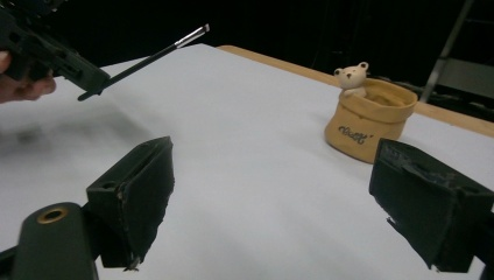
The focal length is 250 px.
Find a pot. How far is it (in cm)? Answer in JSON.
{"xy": [369, 119], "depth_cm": 26.8}
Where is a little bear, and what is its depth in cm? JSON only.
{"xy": [352, 77], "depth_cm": 26.5}
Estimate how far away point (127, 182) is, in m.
0.07
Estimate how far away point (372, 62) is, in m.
2.08
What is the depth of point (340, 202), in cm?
25.0
